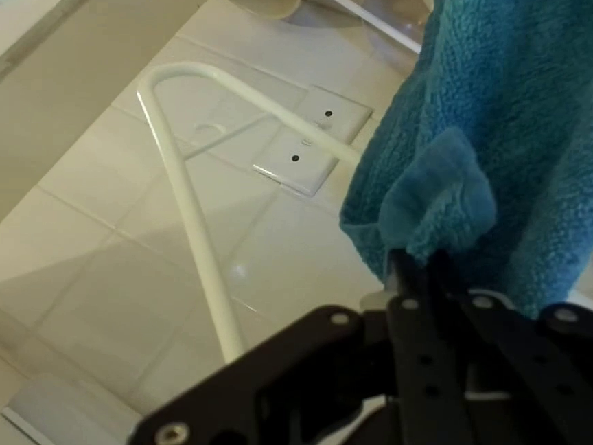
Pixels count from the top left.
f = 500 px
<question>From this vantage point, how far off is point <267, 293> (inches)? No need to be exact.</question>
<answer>17 in</answer>
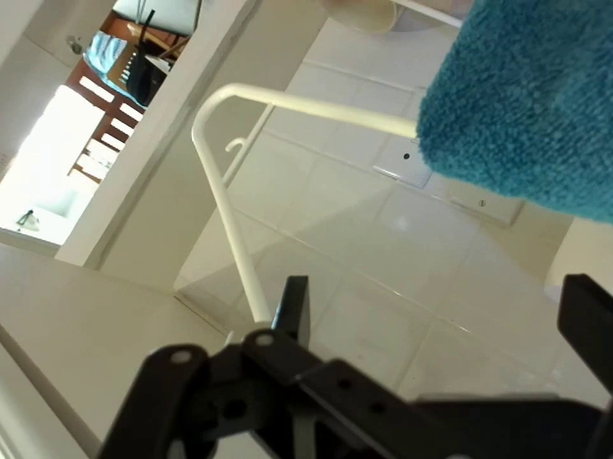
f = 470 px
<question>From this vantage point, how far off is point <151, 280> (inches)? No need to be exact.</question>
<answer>26 in</answer>
